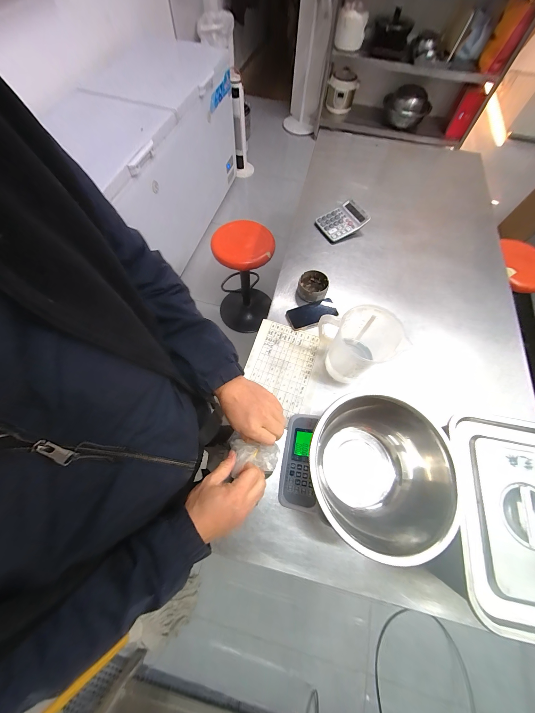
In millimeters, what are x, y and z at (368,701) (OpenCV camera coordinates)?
(459, 1572, 1125)

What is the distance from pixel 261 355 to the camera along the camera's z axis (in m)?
0.763

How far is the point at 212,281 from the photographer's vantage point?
1720mm

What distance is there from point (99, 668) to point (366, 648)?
49.80 inches

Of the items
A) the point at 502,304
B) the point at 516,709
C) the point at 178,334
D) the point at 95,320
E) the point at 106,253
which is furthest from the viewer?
the point at 516,709

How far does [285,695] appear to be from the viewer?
3.807 ft

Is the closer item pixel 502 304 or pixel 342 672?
pixel 502 304

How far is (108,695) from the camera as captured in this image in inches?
38.06

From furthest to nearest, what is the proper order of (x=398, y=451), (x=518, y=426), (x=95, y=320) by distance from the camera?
(x=518, y=426)
(x=398, y=451)
(x=95, y=320)

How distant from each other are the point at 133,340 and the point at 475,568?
0.653 meters

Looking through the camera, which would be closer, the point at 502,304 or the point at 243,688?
the point at 502,304

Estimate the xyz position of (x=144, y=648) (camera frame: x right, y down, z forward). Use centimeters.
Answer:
(-58.5, 138.8, 117.1)

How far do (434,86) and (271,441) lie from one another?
284.5cm

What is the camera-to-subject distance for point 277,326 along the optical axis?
796 mm

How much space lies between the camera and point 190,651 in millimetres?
1248

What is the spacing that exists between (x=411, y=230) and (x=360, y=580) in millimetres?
1174

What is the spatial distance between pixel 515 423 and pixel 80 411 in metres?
0.774

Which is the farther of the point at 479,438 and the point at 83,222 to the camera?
the point at 479,438

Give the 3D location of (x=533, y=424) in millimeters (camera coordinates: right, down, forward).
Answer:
(563, 145, 523)

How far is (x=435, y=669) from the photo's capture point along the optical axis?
1.136 m

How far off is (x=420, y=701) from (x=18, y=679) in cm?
175.5

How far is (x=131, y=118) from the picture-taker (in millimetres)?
1279

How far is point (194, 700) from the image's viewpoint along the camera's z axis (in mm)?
977
